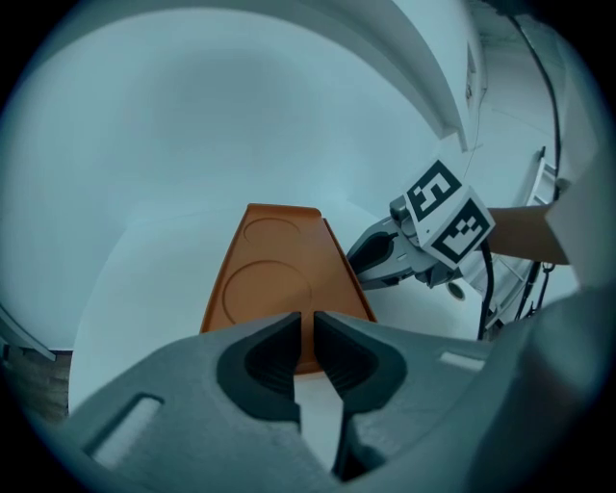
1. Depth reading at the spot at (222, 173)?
354 millimeters, roughly.
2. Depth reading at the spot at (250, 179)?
407 millimeters, roughly.
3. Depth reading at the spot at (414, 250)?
147 millimeters, roughly.
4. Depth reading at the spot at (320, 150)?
460 millimeters, roughly.
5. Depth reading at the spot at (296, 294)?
128 millimeters, roughly.
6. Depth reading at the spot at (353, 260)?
221 millimeters, roughly.
